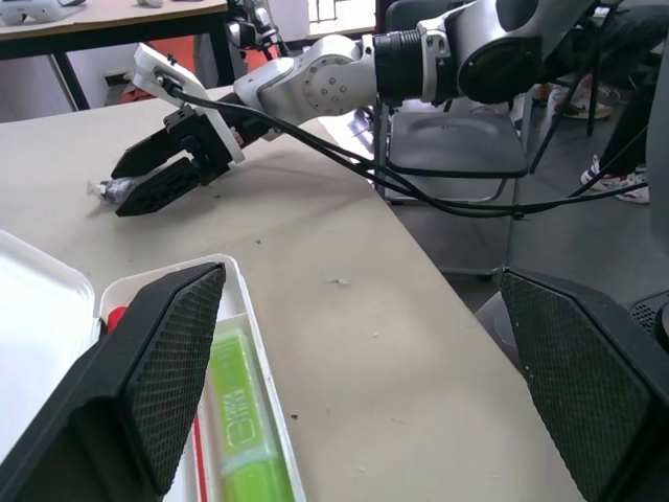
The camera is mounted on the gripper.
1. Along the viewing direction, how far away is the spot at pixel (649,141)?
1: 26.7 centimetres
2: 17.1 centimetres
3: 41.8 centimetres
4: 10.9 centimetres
1
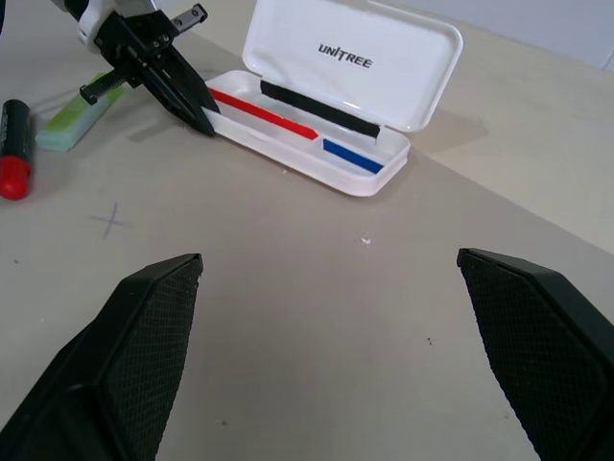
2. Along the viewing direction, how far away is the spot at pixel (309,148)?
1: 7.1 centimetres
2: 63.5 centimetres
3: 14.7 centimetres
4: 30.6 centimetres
4
